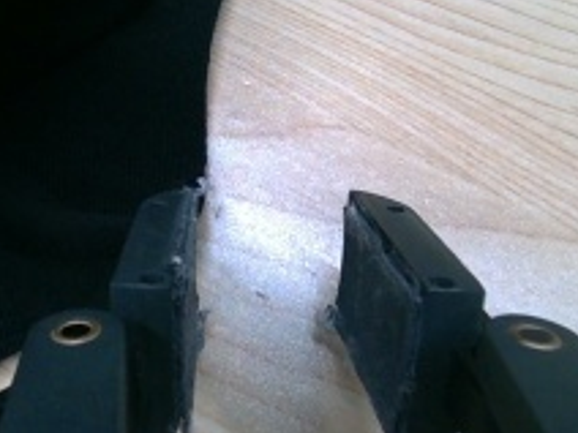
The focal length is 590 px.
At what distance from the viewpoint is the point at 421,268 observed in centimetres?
7.1

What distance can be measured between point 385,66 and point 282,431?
0.085 m

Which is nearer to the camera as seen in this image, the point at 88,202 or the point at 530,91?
the point at 88,202

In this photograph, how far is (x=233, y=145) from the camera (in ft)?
0.421

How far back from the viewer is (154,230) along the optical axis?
0.082 m

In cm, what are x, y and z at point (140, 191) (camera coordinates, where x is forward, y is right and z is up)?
(10.6, -2.7, 0.4)

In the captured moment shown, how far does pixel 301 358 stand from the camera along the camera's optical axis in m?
0.107

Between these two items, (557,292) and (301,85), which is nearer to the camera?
(557,292)

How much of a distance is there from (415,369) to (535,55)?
10.2 centimetres

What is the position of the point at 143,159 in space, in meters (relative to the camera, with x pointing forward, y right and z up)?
(0.111, -0.028, 0.011)

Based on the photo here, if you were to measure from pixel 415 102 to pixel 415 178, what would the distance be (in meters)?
0.020

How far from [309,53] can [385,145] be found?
3.1cm

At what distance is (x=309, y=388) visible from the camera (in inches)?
4.09

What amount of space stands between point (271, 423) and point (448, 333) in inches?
1.74

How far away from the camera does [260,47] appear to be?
0.143 m

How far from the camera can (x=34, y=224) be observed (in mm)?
100

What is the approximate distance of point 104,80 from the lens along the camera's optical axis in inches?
4.90

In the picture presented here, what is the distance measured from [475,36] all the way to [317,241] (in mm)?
68

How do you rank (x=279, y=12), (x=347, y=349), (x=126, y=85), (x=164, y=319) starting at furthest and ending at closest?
(x=279, y=12) → (x=126, y=85) → (x=347, y=349) → (x=164, y=319)

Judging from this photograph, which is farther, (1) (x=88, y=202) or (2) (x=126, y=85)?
(2) (x=126, y=85)

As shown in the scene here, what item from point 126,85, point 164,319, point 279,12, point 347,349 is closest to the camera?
point 164,319

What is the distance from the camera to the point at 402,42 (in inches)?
5.72

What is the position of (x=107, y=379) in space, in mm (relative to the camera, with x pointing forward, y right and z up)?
(58, -18, -16)
